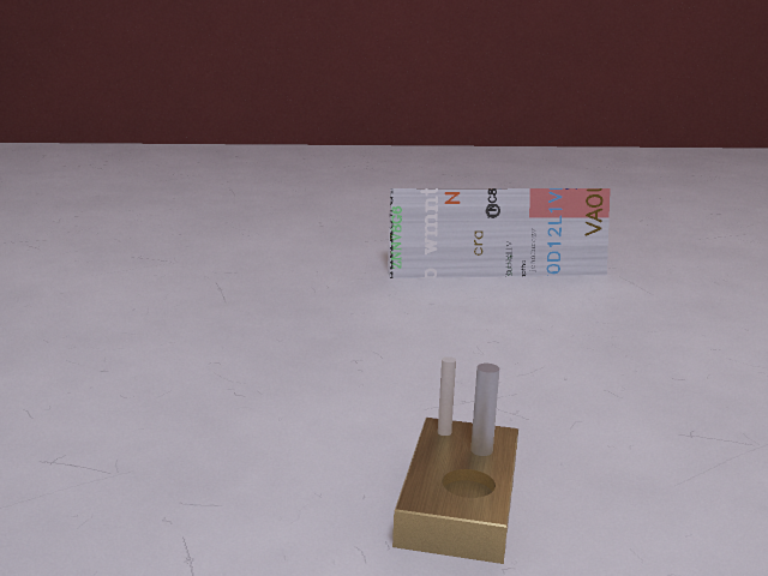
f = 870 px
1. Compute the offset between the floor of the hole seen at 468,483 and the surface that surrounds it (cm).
0.4 centimeters
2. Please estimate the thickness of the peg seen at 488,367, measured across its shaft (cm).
0.8 centimeters
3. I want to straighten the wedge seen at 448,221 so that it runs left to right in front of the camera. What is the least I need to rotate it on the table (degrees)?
8 degrees
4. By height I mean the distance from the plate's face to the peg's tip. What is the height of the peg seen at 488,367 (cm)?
3.1 centimeters
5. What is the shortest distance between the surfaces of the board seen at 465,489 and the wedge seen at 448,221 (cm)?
19.6 centimeters
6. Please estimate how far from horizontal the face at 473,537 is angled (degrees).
90 degrees
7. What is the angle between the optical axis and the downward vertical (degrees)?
71 degrees
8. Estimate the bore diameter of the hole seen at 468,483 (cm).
1.7 centimeters
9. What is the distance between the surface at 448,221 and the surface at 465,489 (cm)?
25.0 centimeters
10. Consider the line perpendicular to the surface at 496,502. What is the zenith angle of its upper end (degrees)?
0 degrees
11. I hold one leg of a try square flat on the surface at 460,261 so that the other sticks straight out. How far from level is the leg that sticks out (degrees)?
12 degrees
